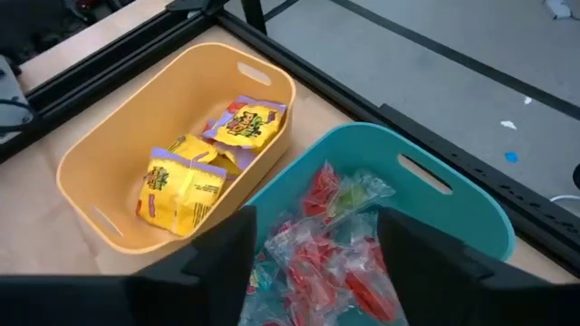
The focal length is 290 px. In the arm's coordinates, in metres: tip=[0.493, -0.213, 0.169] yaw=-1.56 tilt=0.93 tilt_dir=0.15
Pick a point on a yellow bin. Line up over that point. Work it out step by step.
Yellow bin: pixel (108, 163)
Spot straight below the gripper: (336, 279)
Gap right in the image: about -0.216 m
Gap up in the image: about 0.112 m
Image right, in the arm's axes = (cos(yaw), sin(yaw)) = (cos(-1.56), sin(-1.56)) = (0.011, -1.000)
Image up, in the arm's axes = (-sin(yaw), cos(yaw)) = (1.000, 0.011)
Move = gap right * image right + gap up * image up = -0.216 * (0.011, -1.000) + 0.112 * (1.000, 0.011) = (0.110, 0.217) m
New position = tip + move = (0.493, -0.213) + (0.110, 0.217) = (0.603, 0.004) m
Length of the move = sqrt(0.110^2 + 0.217^2) = 0.243 m
Lined up already (within 0.02 m)? 0.243 >= 0.02, so no
